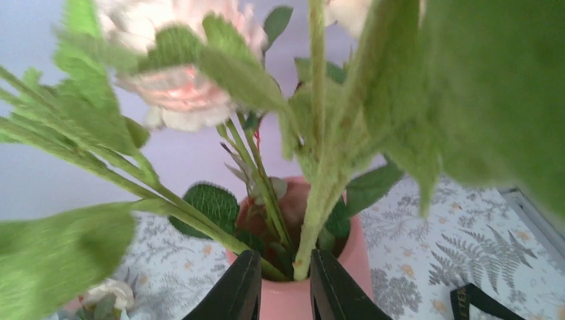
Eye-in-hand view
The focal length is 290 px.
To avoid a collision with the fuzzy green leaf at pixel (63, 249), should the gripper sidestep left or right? right
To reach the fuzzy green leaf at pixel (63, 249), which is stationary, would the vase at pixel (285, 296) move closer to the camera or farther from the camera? closer
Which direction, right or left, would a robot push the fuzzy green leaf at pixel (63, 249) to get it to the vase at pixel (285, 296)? right
